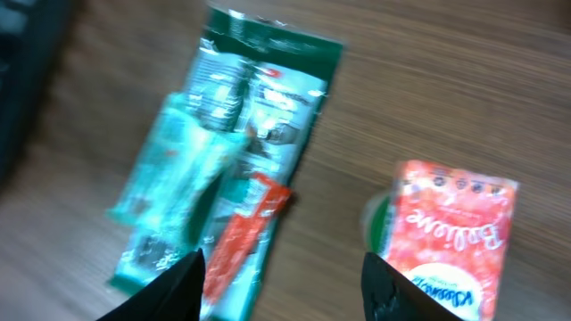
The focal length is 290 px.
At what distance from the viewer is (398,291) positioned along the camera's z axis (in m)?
0.067

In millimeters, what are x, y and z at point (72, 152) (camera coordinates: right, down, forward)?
(-233, -9, 318)

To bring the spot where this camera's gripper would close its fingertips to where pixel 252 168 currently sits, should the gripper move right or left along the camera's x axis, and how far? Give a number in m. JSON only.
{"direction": "left", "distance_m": 0.028}

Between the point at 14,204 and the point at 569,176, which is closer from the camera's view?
the point at 569,176

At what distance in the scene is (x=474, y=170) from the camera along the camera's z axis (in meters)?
0.243

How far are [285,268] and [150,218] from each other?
0.417 feet

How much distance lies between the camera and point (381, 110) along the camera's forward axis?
26.2 cm

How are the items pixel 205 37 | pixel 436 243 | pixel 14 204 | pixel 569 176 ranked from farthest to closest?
pixel 14 204 → pixel 205 37 → pixel 569 176 → pixel 436 243

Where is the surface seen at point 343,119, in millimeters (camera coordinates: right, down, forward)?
(56, -38, 268)

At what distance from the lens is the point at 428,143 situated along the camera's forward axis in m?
0.252

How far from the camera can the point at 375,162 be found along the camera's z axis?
0.849 feet

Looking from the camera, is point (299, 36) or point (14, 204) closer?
point (299, 36)

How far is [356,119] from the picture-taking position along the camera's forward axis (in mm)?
265

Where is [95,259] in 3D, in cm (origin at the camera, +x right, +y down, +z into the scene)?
(-19.7, 10.4, 30.1)

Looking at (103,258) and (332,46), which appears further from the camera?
(103,258)

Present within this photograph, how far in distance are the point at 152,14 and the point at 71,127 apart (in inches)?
6.10

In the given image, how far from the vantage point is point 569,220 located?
22.8 cm

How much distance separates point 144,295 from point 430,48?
287 mm

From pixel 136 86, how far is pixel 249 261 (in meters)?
0.220

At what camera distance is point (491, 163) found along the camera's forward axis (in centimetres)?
24.2

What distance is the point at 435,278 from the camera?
143mm

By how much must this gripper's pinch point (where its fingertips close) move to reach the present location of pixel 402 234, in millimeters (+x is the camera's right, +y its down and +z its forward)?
(61, 3, 52)

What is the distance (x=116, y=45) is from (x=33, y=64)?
96 millimetres

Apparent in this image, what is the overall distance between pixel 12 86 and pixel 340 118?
13.79 inches

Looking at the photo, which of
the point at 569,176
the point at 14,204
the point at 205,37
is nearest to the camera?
the point at 569,176

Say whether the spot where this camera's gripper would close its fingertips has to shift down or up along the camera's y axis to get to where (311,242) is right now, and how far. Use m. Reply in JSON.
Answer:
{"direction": "down", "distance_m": 0.041}

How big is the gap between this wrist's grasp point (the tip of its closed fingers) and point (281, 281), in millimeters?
186
